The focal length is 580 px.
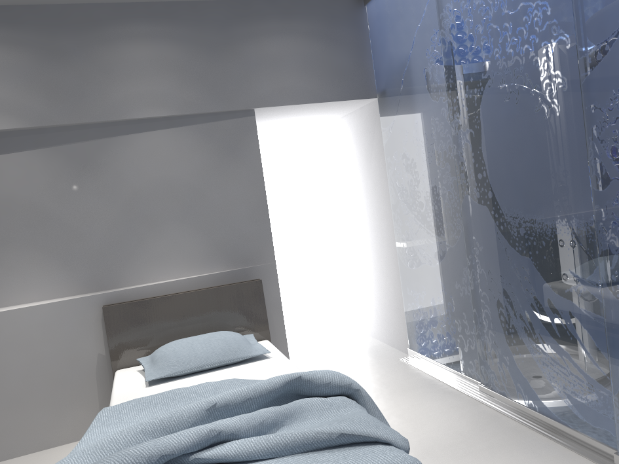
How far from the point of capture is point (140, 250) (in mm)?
3918

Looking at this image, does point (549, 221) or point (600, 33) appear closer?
point (600, 33)

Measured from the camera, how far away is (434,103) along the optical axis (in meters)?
3.57

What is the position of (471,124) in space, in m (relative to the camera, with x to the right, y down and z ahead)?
(0.88, -0.59, 3.18)

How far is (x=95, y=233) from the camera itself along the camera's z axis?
3836 millimetres

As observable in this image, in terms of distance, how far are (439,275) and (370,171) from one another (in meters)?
1.26

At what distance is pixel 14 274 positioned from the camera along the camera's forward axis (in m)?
3.70

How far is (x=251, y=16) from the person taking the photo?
4074 mm

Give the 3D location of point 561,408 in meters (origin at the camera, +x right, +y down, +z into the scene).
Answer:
(1.22, 0.86, 2.79)

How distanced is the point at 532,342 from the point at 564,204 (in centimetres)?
77

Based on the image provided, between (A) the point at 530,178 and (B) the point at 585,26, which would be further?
(A) the point at 530,178

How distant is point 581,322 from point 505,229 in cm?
64

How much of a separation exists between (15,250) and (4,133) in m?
0.74

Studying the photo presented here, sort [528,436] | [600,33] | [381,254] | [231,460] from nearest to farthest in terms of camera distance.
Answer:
[231,460], [600,33], [528,436], [381,254]

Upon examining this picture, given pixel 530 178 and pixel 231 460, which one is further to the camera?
pixel 530 178

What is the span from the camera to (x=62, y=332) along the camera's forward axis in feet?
11.9

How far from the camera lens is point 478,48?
9.90ft

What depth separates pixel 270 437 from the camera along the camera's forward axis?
2006mm

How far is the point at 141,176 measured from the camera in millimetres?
3913

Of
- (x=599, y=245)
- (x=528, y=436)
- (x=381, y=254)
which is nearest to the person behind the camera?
(x=599, y=245)

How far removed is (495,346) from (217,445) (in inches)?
72.5

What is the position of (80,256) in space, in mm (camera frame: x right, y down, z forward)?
(-1503, 164, 3813)

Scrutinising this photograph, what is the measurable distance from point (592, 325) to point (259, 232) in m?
2.31
